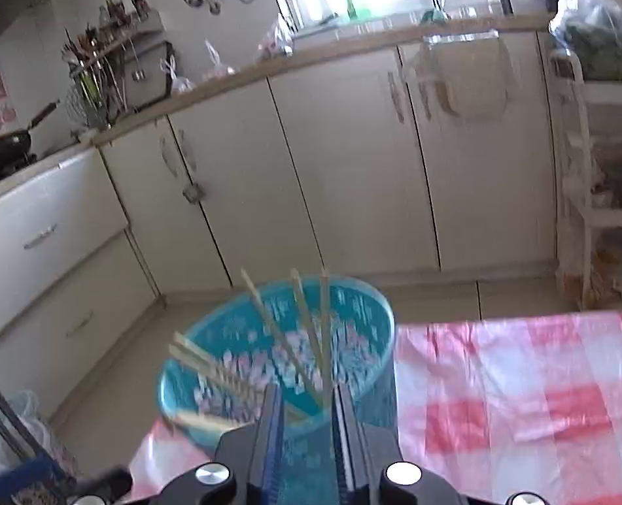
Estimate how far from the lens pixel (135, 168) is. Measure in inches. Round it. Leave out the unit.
51

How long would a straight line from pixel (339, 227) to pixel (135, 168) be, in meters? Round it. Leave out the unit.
0.74

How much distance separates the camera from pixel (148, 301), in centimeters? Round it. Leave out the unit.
151

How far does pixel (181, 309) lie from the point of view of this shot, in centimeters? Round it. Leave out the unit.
155

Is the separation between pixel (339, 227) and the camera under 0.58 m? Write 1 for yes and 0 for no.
0

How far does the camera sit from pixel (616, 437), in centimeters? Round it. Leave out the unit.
22

